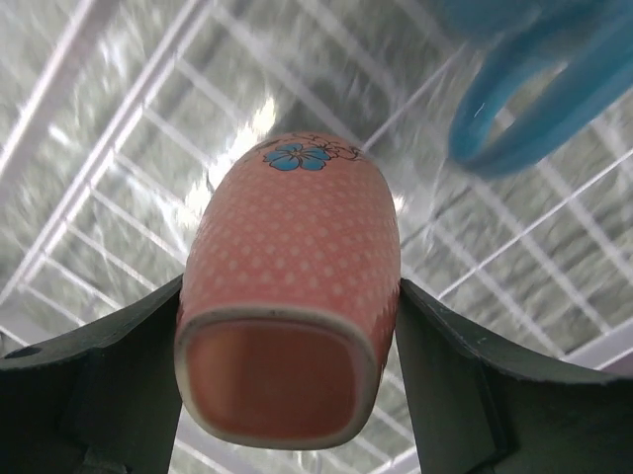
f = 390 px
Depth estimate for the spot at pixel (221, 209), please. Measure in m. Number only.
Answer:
0.121
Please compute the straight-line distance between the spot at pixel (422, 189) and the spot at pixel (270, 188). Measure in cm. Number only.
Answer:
12.9
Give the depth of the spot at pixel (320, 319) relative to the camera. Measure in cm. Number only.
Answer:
9.7
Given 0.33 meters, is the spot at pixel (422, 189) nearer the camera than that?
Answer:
Yes.
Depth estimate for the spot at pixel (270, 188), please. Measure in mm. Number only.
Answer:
121
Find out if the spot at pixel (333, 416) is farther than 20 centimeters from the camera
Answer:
No.
